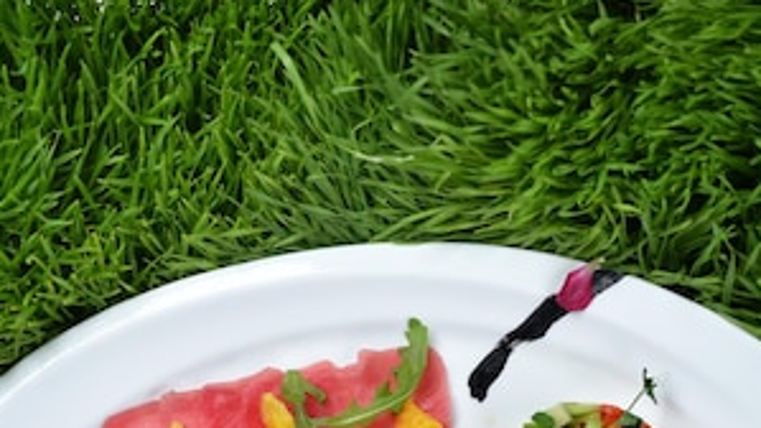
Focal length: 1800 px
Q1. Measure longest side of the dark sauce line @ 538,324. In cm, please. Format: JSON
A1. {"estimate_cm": 7}

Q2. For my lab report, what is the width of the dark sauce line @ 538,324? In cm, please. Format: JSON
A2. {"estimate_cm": 1}

